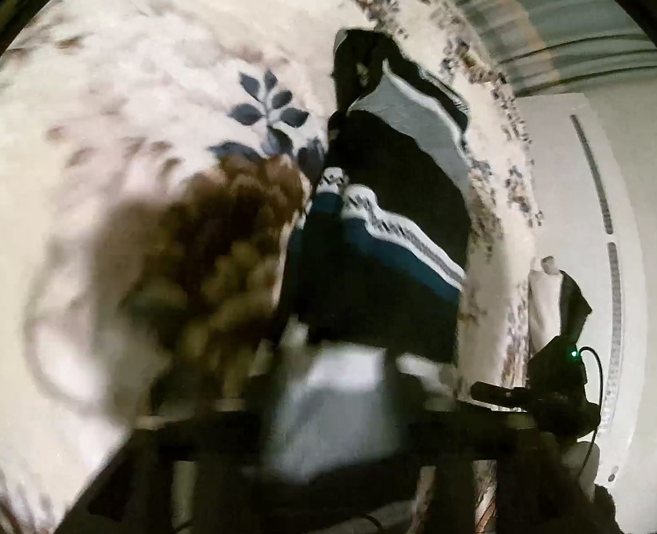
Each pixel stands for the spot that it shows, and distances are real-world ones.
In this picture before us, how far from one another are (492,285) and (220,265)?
425mm

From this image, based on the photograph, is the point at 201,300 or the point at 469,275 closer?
the point at 201,300

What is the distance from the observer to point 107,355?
0.322 feet

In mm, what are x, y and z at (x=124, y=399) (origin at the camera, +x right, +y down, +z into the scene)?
(-106, 67, 100)

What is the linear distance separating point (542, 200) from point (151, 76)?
1.24 metres

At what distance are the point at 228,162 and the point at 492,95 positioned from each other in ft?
2.63

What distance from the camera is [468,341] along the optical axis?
12.90 inches

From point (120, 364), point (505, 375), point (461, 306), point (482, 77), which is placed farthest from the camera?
point (482, 77)

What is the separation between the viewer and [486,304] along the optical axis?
1.252 ft

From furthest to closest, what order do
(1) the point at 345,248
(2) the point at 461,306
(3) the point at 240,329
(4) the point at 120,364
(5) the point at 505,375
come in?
(5) the point at 505,375 → (2) the point at 461,306 → (1) the point at 345,248 → (3) the point at 240,329 → (4) the point at 120,364

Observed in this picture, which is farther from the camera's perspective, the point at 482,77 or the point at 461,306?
the point at 482,77

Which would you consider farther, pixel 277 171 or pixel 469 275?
pixel 469 275

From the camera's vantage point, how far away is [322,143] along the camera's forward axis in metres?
0.20

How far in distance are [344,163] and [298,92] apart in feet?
0.24

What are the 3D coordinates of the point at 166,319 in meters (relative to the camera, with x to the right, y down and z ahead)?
(-0.084, 0.026, 0.122)

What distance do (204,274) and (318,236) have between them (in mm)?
76

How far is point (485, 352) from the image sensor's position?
36.5 centimetres

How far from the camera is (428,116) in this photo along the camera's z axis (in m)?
0.23

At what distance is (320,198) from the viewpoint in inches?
7.32

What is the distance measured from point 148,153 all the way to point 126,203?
0.03m

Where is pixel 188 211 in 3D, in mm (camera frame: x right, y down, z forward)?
(-76, -31, 134)

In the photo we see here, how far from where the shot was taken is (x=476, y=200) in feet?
1.29

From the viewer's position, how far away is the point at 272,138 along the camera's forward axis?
0.566ft
